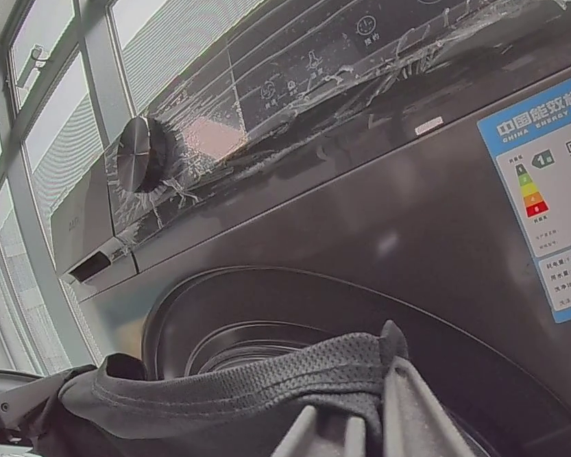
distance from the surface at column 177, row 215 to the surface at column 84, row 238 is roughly 0.174 metres
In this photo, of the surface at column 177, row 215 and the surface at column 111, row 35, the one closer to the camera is the surface at column 177, row 215.
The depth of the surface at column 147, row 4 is 1.351 metres.
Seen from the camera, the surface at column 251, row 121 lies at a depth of 0.205 metres.
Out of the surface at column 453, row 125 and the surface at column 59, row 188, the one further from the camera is the surface at column 59, row 188.
